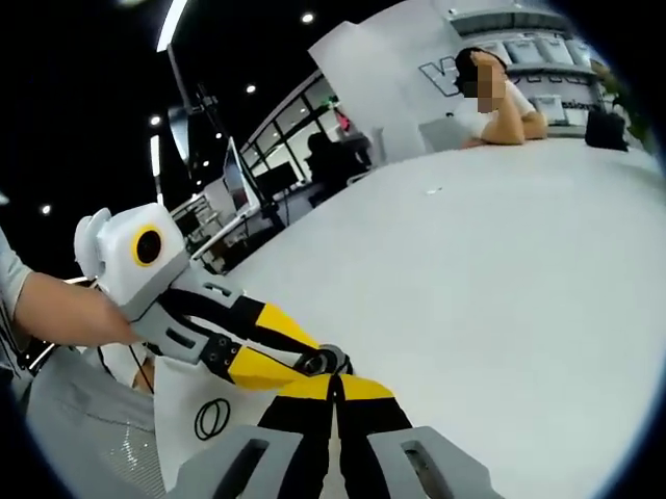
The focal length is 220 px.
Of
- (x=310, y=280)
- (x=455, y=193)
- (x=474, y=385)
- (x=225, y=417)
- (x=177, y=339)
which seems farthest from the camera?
(x=455, y=193)

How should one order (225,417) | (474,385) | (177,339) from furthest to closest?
(225,417)
(177,339)
(474,385)

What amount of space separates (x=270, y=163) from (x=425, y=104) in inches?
139.42

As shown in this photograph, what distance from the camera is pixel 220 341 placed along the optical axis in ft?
0.394

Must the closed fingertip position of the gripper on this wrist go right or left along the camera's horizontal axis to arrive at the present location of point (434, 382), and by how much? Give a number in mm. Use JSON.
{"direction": "right", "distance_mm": 54}

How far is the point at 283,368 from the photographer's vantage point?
121 millimetres

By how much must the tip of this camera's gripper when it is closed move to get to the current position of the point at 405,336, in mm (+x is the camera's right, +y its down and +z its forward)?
(47, -10, 23)

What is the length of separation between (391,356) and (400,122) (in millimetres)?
2452

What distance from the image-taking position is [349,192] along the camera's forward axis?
757 millimetres

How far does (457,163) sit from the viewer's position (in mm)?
516

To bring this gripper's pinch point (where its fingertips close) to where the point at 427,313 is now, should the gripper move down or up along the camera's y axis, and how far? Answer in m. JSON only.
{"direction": "up", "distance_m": 0.024}

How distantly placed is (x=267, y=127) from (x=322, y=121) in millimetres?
1355

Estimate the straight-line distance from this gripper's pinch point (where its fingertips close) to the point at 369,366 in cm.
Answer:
2.6

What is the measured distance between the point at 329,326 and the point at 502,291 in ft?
0.497

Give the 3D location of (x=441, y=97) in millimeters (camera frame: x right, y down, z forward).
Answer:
(1056, -1666, 1524)

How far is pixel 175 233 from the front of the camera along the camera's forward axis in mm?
133

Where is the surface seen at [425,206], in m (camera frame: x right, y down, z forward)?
(0.152, -0.099, 0.342)

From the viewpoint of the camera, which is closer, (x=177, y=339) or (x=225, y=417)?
(x=177, y=339)

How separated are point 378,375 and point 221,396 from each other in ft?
0.501

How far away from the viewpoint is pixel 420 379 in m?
0.113

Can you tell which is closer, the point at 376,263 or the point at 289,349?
the point at 289,349

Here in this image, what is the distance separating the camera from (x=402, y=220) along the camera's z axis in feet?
1.087

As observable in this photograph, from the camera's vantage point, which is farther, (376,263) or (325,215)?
(325,215)

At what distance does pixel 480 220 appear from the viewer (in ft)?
0.743

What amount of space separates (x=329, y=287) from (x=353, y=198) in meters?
0.456

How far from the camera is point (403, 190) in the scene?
0.483 m

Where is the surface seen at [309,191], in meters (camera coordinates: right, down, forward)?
(-0.255, -0.731, 2.109)
